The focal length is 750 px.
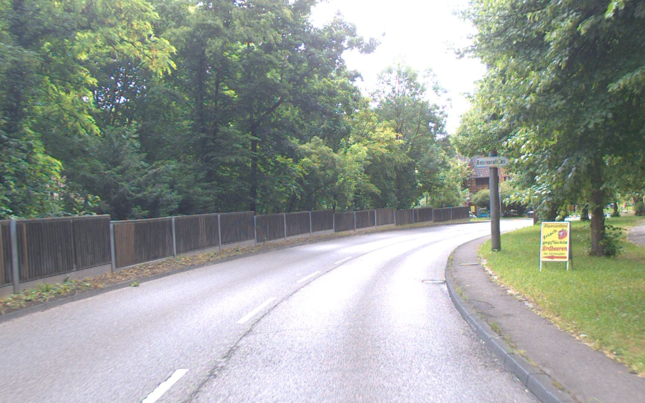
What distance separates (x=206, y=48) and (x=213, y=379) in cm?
2078

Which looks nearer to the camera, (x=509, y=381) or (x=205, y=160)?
(x=509, y=381)

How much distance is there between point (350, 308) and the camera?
12144 mm

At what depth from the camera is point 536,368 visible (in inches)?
276

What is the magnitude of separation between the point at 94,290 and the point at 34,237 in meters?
1.56

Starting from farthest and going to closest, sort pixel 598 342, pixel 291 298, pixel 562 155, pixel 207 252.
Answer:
pixel 207 252 > pixel 291 298 > pixel 562 155 > pixel 598 342

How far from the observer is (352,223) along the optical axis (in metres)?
42.4

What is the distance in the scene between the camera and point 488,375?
23.9 feet

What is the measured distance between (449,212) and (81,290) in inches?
1947

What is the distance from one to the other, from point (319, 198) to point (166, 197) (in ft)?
67.9

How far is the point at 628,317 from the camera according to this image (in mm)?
9061

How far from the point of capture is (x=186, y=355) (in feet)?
26.3

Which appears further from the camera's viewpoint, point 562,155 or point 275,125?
point 275,125

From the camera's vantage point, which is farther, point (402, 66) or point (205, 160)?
point (402, 66)

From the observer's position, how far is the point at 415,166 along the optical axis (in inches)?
2449

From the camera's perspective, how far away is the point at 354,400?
6.10 m

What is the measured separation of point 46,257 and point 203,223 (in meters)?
9.30

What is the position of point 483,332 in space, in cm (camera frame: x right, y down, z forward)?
(209, 161, 964)

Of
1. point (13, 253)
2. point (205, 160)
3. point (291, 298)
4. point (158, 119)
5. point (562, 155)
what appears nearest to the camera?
point (562, 155)

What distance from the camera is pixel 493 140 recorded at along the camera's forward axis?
72.2ft

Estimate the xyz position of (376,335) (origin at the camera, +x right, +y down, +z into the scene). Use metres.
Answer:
(0.69, 1.63, 9.48)

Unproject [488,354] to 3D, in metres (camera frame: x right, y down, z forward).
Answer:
(1.87, 1.64, 8.35)

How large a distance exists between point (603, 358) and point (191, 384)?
3980 mm
